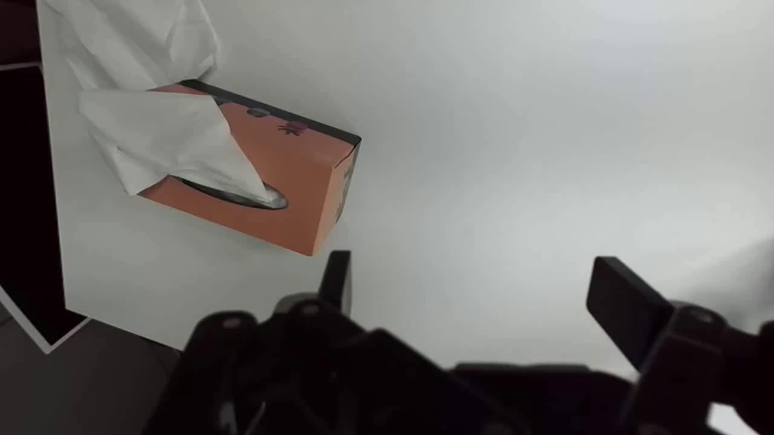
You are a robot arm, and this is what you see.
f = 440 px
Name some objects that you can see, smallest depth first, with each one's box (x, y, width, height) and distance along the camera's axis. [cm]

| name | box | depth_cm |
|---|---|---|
| white tissue | [80, 91, 195, 111] | 43.5 |
| white tissue | [47, 0, 170, 90] | 56.5 |

